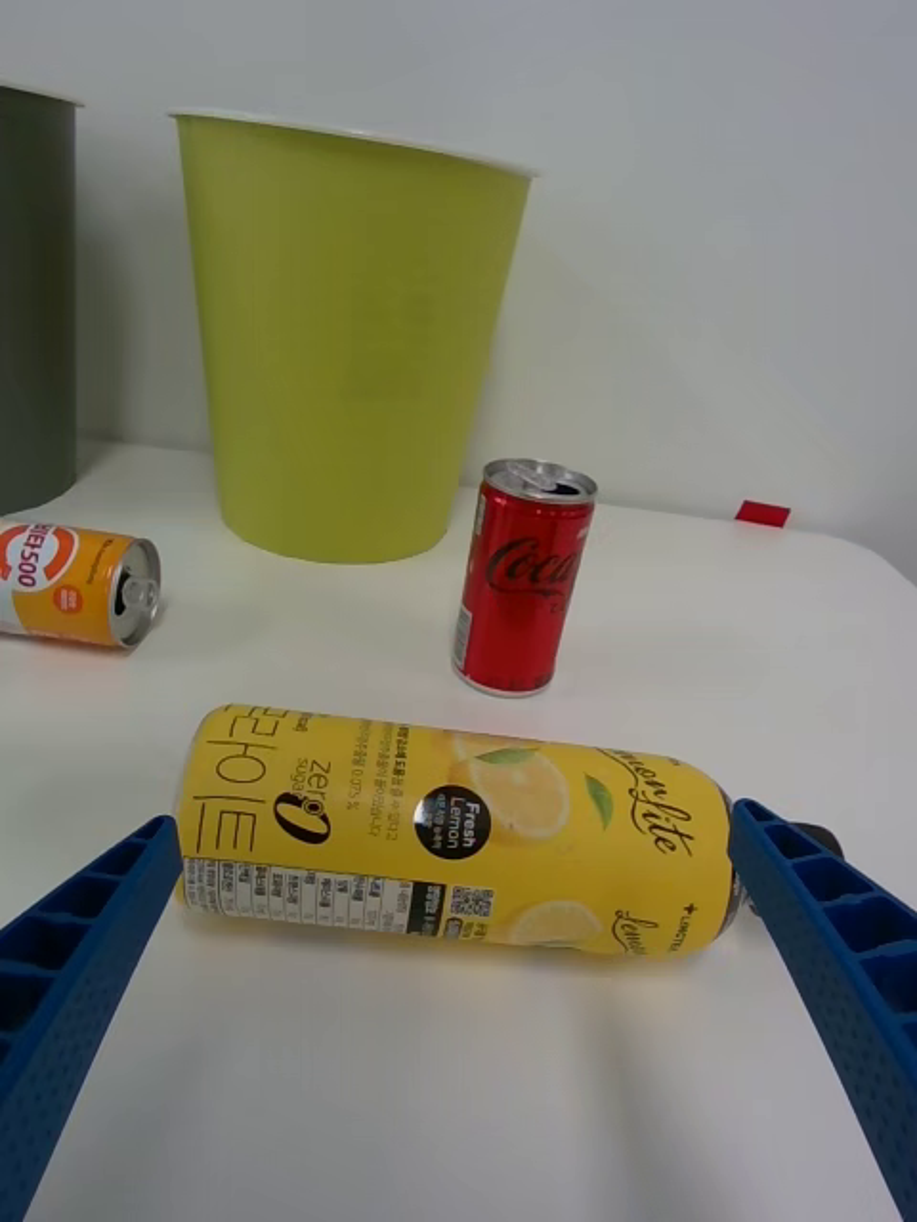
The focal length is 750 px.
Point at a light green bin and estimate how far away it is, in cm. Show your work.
Location: (344, 335)
Opposite edges: (283, 554), (355, 138)
Apparent span = √((355 − 283)² + (554 − 138)²) = 422 px
Actual span ≈ 22.7 cm
Distance from the camera = focal length × actual span / apparent span = 750 × 22.7 / 422 = 40.3 cm
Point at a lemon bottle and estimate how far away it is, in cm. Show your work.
Location: (461, 835)
Opposite edges: (449, 937), (473, 735)
Apparent span = √((473 − 449)² + (937 − 735)²) = 203 px
Actual span ≈ 6.0 cm
Distance from the camera = focal length × actual span / apparent span = 750 × 6.0 / 203 = 22.2 cm
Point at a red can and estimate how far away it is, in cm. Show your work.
Location: (522, 575)
Opposite edges: (498, 693), (544, 462)
Apparent span = √((544 − 498)² + (693 − 462)²) = 236 px
Actual span ≈ 11.1 cm
Distance from the camera = focal length × actual span / apparent span = 750 × 11.1 / 236 = 35.3 cm
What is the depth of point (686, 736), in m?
0.36
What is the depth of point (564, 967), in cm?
23.9
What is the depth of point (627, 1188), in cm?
18.6
